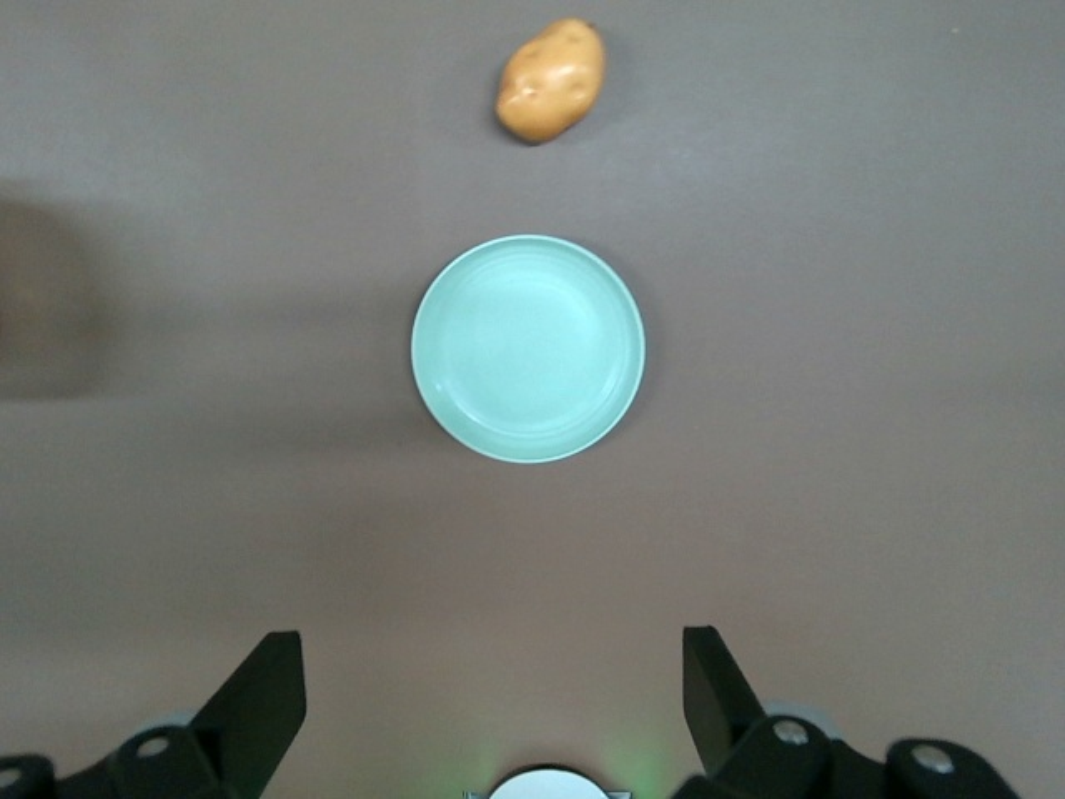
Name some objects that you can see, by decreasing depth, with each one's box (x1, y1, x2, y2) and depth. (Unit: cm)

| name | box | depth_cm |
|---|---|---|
| turquoise plate | [411, 235, 644, 463] | 56.2 |
| brown potato | [496, 18, 606, 143] | 46.3 |

